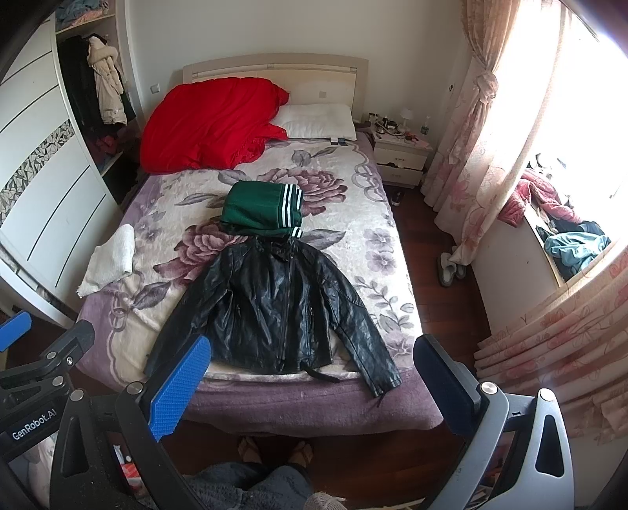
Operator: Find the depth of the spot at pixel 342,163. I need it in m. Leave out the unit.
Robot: 1.214
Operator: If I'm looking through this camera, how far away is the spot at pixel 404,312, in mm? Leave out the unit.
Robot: 755
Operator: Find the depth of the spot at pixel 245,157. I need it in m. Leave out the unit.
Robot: 1.167
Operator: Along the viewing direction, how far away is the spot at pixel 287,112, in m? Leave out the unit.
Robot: 1.352
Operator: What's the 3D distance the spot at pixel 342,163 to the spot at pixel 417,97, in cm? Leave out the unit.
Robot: 100.0
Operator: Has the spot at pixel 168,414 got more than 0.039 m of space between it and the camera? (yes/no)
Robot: yes
